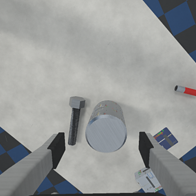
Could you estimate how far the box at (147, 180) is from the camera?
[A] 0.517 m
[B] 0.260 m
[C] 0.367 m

C

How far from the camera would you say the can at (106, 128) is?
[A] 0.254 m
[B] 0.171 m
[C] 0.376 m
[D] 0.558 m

A

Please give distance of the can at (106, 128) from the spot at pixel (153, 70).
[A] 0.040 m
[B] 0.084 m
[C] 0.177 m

C

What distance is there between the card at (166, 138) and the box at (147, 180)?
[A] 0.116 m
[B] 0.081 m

A

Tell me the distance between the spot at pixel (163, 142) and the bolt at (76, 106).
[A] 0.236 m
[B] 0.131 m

A

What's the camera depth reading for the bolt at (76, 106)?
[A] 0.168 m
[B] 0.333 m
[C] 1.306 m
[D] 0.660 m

B

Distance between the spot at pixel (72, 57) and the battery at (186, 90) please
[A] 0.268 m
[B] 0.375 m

A

